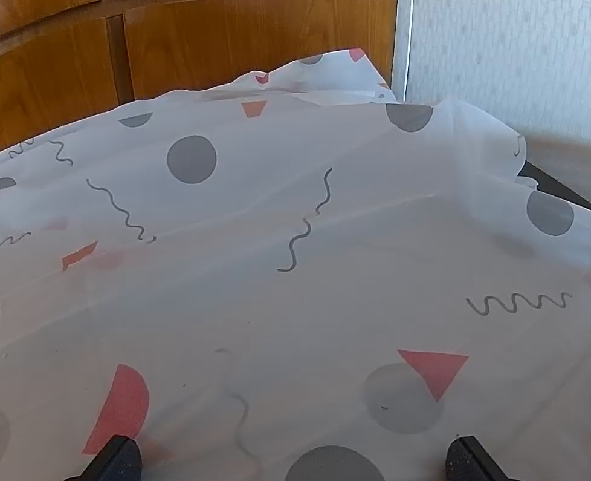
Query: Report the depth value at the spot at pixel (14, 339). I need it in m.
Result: 0.137
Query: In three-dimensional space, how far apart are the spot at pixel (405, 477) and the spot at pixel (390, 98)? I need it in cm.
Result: 38.5
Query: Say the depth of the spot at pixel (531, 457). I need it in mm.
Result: 93
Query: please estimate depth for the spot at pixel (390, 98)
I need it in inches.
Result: 15.4
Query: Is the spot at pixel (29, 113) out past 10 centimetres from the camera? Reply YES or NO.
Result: YES.
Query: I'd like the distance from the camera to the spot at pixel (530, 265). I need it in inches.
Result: 7.3
